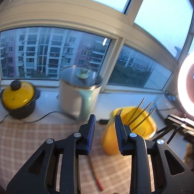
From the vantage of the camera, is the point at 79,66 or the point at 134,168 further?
the point at 79,66

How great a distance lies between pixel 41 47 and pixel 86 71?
269 millimetres

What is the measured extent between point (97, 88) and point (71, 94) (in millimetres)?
90

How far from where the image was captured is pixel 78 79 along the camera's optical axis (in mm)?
309

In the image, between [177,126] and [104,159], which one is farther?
[104,159]

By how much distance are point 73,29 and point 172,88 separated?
1114mm

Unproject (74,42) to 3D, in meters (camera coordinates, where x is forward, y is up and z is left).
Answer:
(0.377, 0.256, 0.110)

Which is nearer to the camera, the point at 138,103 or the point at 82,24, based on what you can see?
the point at 82,24

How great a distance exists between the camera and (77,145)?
0.070 metres

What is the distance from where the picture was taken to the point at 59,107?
1.228 feet

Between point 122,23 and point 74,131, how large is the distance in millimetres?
498

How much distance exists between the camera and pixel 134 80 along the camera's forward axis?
67.7 cm

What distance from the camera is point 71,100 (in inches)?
11.92

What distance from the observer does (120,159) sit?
0.263 metres

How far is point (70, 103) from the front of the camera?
0.312 m

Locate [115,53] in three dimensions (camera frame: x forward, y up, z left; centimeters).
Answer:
(42.5, 22.2, -8.9)

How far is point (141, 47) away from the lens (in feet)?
1.371

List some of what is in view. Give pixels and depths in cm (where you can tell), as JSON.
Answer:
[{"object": "tub", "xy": [147, 128], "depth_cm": 25.8}, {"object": "bright ring light", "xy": [183, 83]}]
